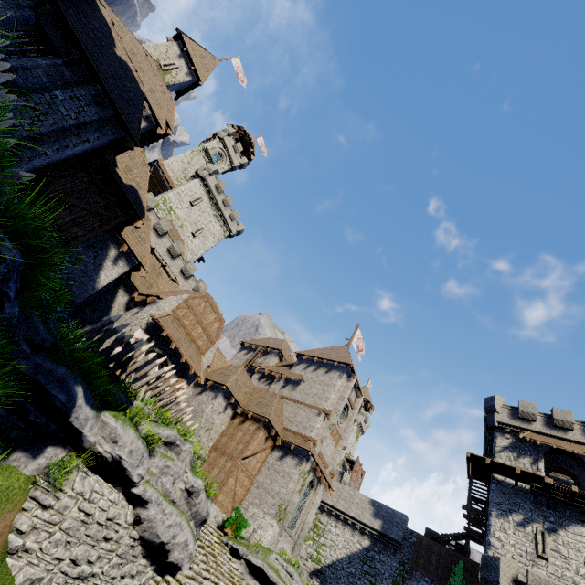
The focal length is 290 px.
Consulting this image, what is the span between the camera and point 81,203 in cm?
1284

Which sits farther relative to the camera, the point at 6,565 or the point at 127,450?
the point at 127,450

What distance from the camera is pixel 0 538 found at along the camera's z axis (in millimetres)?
6895

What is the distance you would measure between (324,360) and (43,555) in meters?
24.5

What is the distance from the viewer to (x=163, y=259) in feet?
108

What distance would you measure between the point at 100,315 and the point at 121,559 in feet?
45.1

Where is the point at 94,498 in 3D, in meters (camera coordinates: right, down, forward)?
(-5.92, 6.17, 8.75)

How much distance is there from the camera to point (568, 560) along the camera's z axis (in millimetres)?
20328

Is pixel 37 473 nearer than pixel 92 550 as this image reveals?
Yes

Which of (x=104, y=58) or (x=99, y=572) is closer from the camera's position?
(x=99, y=572)

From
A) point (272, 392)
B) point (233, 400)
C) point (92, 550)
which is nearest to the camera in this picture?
point (92, 550)

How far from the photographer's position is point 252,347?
35.9 m

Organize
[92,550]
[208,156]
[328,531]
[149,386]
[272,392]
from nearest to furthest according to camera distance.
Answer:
1. [92,550]
2. [149,386]
3. [272,392]
4. [328,531]
5. [208,156]

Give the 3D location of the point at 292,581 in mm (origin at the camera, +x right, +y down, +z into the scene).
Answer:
(30, 18808, 19016)

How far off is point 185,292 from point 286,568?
63.9 ft

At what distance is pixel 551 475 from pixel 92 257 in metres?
45.6

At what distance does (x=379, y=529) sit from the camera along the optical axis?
30.9 m

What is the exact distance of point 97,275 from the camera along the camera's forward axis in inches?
639

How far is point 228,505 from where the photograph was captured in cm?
2094

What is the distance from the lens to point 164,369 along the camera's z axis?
13.5 metres

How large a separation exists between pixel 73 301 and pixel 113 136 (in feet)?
29.2

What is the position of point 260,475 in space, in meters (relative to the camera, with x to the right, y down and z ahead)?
(-2.59, 14.64, 23.36)

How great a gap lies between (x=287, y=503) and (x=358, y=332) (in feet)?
70.6
